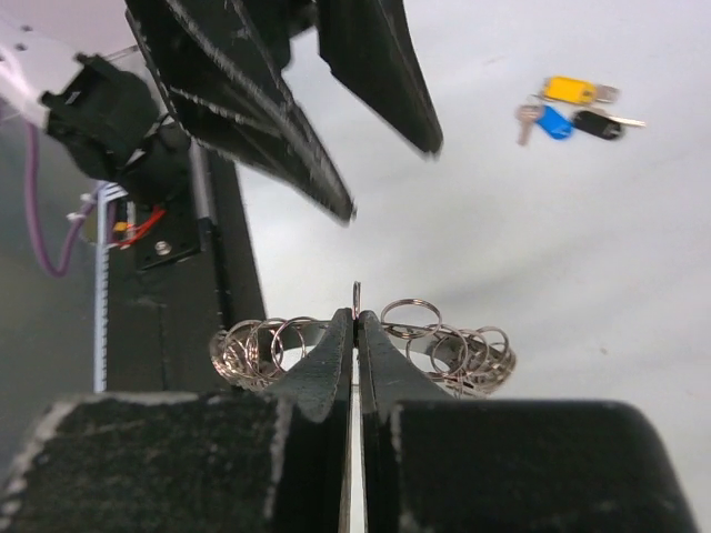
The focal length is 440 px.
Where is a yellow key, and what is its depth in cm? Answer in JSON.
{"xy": [567, 89], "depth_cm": 43.1}
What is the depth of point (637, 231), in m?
0.360
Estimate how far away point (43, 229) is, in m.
0.508
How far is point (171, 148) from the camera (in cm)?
47.8
